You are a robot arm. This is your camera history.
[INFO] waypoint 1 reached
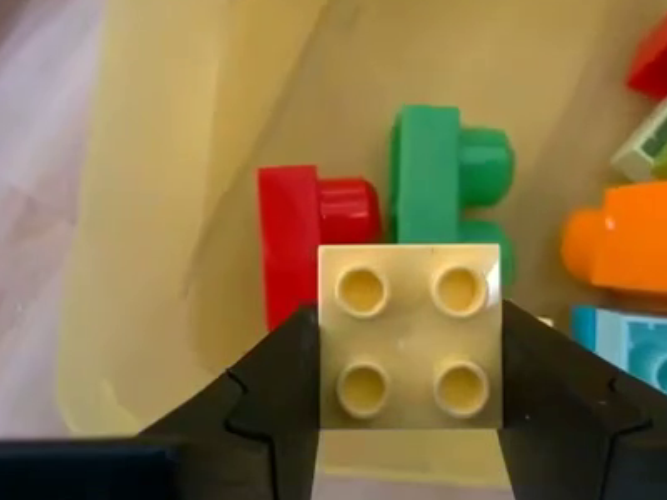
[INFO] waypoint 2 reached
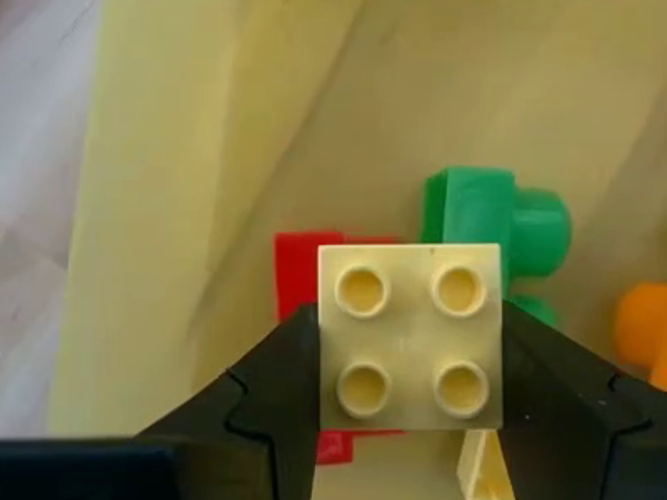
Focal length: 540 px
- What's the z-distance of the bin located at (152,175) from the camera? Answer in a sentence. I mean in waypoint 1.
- In camera coordinates, the bin located at (152,175) has a depth of 21.1 centimetres.
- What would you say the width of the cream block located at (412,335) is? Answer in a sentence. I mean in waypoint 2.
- The real-world width of the cream block located at (412,335) is close to 3.1 centimetres.
